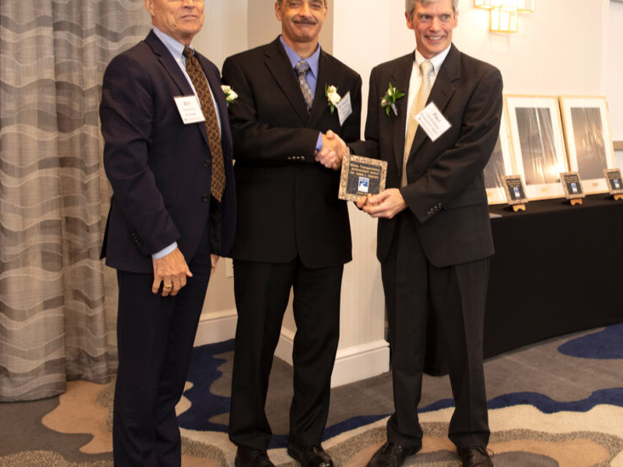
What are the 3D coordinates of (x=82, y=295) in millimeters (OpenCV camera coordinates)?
(-1089, 296, 3319)

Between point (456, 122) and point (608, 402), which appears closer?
point (456, 122)

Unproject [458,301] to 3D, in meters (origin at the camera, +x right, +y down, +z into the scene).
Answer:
(0.53, 0.25, 2.41)

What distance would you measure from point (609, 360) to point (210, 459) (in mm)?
2217

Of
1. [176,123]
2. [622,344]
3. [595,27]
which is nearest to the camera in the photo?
[176,123]

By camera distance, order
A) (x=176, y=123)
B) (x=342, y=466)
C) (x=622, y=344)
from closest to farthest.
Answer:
(x=176, y=123), (x=342, y=466), (x=622, y=344)

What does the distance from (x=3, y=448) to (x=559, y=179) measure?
3.37 meters

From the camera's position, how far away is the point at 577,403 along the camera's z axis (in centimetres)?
304

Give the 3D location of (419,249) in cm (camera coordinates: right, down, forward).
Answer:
(39, 6, 241)

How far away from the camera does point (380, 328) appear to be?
3529 millimetres

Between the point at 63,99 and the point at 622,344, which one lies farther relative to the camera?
the point at 622,344

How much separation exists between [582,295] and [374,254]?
1.43m

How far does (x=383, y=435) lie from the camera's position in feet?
9.10

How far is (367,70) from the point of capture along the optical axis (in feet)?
10.7

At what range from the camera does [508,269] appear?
357cm

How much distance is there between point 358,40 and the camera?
3245 millimetres

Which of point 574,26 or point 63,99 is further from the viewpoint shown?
point 574,26

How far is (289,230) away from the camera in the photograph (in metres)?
2.34

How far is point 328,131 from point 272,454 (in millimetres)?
1266

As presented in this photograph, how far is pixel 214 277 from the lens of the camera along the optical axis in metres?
3.93

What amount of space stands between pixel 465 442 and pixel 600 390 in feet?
3.57

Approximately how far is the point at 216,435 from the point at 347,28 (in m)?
1.93

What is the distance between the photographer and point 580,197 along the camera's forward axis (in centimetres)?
401
